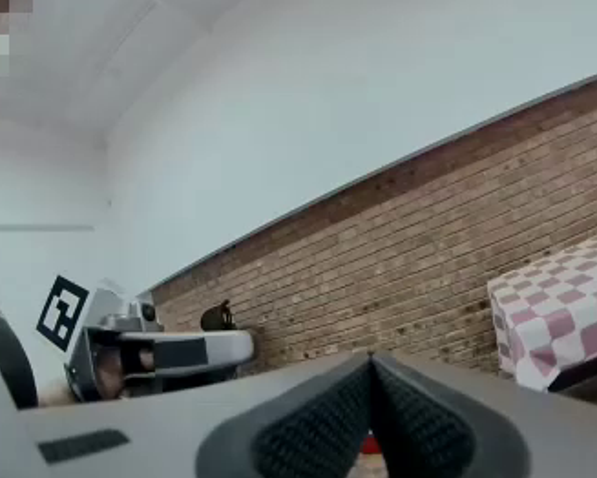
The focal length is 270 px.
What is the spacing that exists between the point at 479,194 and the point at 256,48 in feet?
5.42

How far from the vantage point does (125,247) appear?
2550 mm

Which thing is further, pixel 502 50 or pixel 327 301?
pixel 327 301

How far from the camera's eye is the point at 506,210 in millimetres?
1070

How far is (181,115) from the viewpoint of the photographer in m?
2.02

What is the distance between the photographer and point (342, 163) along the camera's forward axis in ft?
4.50

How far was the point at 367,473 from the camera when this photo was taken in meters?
1.20

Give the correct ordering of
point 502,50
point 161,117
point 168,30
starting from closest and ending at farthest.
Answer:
1. point 502,50
2. point 168,30
3. point 161,117

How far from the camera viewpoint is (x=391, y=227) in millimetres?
1392

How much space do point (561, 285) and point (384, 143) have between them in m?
0.98

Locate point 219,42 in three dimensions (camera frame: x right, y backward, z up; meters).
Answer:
(-0.648, -1.805, 1.412)

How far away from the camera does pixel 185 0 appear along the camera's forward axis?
157.7 centimetres

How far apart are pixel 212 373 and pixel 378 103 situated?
1376 millimetres

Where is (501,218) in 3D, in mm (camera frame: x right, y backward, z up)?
(961, -1088, 92)

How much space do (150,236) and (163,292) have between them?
0.55 meters

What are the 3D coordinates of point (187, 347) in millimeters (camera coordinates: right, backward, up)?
(-83, -198, -78)

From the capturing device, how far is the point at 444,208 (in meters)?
1.24

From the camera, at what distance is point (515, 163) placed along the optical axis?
1026mm

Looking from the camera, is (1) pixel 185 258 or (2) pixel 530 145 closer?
(2) pixel 530 145

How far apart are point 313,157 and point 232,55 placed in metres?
1.04

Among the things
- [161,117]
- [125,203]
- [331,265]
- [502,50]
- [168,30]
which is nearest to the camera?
[502,50]

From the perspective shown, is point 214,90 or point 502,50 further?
point 214,90

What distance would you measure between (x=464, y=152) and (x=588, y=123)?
681 millimetres
